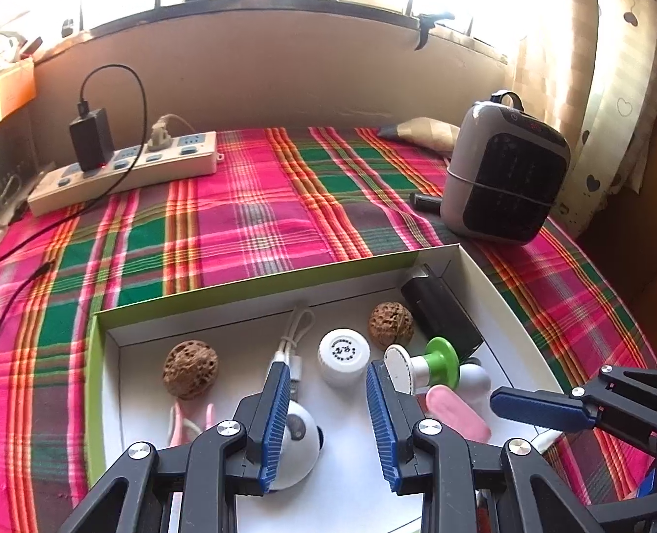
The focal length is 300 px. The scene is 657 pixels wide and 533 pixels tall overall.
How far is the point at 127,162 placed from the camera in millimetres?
268

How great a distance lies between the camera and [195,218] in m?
0.243

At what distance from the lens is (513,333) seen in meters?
0.163

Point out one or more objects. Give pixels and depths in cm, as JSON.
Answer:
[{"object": "power strip", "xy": [171, 167], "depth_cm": 28.2}, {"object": "panda-shaped toy", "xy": [297, 442], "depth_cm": 11.7}, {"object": "grey heater", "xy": [506, 185], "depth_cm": 22.3}, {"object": "shallow green-sided box", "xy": [249, 293], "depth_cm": 16.3}, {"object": "white round jar", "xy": [344, 355], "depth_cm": 15.0}]

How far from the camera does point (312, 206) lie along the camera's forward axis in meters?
0.276

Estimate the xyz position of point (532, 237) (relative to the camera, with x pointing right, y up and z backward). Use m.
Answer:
(0.207, 0.034, -0.258)

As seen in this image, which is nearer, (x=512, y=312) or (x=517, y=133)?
(x=512, y=312)

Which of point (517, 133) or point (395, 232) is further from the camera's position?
point (395, 232)

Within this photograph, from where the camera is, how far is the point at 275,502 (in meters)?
0.107

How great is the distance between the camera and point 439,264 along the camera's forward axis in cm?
21.2

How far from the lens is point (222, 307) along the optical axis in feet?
0.533

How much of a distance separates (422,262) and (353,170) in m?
0.185

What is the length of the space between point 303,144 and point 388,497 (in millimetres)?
393

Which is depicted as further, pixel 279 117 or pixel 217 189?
pixel 279 117

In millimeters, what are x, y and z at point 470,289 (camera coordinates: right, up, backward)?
(101, -15, -198)

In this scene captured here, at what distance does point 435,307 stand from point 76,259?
0.948 feet

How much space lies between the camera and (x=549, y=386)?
0.441 ft

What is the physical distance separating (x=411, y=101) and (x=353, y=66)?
0.134 meters
